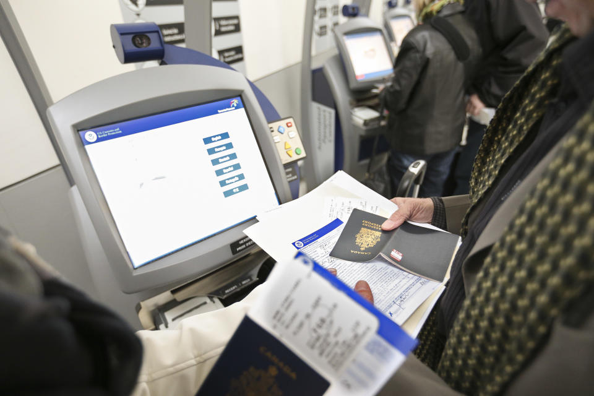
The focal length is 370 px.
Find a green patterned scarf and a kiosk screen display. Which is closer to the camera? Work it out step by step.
Green patterned scarf: at (515, 119), depth ≈ 53.6 cm
Kiosk screen display: at (179, 176), depth ≈ 63.0 cm
Compare the depths: 53.6 < 63.0
Answer: green patterned scarf
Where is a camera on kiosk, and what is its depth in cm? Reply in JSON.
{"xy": [137, 42], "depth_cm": 65.9}
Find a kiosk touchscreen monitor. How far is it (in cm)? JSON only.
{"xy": [170, 169], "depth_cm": 62.2}
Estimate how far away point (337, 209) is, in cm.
69.4
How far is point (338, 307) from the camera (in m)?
0.344
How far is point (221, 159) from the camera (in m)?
0.672
